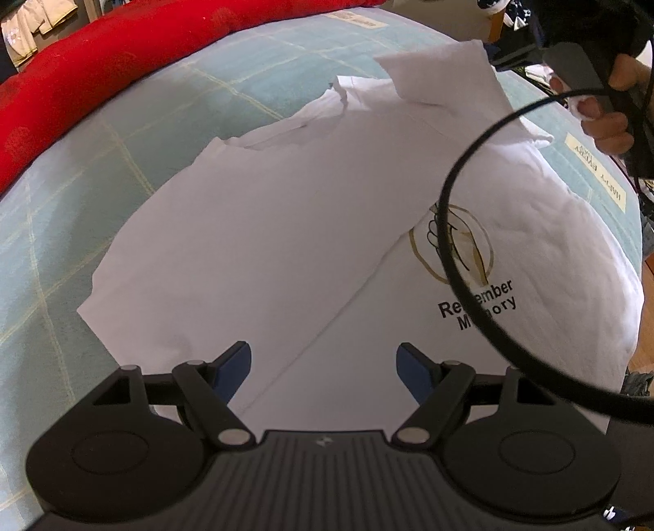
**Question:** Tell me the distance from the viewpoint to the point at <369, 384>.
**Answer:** Depth: 0.180 meters.

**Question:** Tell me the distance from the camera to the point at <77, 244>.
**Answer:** Close to 0.216 meters.

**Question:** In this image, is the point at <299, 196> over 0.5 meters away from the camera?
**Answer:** no

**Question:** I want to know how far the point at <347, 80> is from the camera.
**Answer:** Roughly 0.305 meters.

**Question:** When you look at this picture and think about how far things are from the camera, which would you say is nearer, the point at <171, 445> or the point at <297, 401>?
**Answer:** The nearer one is the point at <171, 445>.

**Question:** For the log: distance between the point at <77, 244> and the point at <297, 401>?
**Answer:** About 0.245 meters, straight-line.

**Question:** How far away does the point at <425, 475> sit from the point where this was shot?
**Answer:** Around 0.047 meters.

